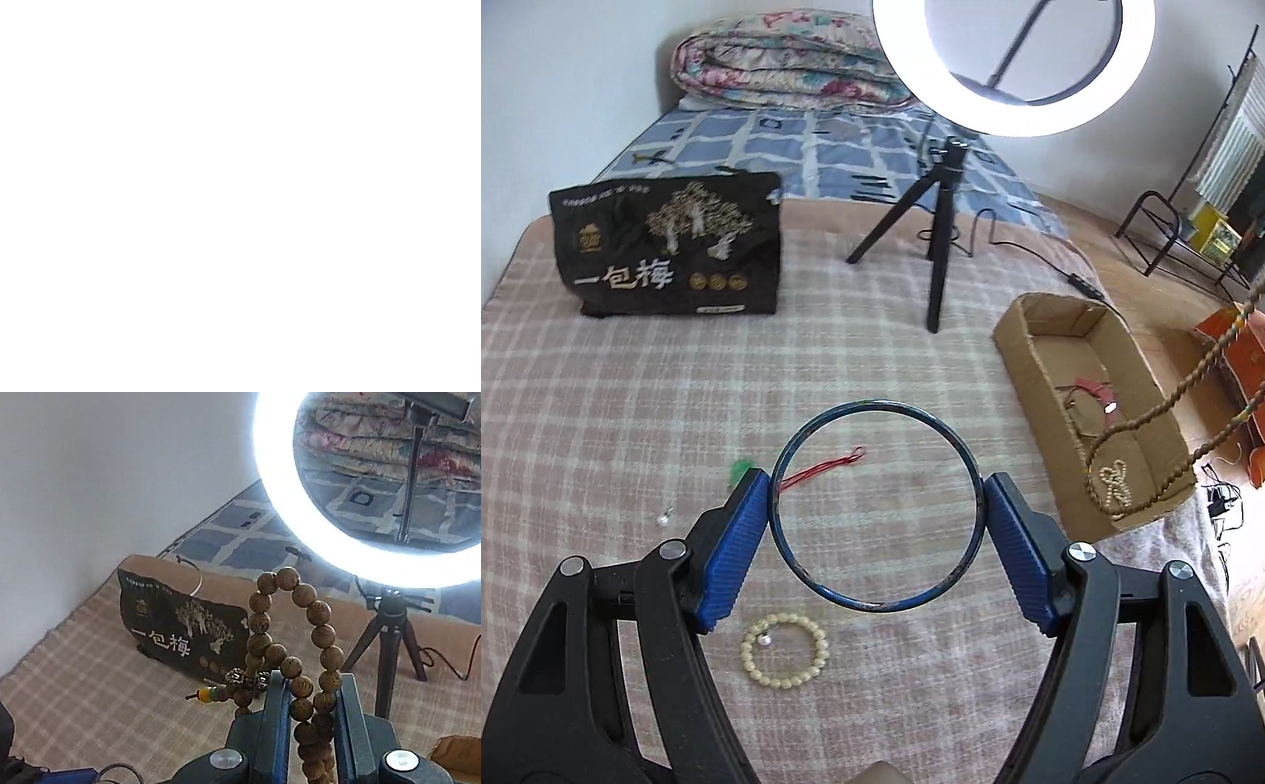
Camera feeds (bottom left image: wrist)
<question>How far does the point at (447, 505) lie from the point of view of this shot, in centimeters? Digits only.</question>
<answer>93</answer>
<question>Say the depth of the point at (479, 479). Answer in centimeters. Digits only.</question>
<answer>95</answer>
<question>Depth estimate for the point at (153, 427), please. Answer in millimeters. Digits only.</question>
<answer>802</answer>
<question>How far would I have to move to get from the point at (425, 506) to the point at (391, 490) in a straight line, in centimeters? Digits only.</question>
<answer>13</answer>
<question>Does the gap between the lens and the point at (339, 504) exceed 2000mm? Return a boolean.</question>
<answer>false</answer>
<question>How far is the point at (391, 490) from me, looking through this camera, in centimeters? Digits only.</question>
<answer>104</answer>
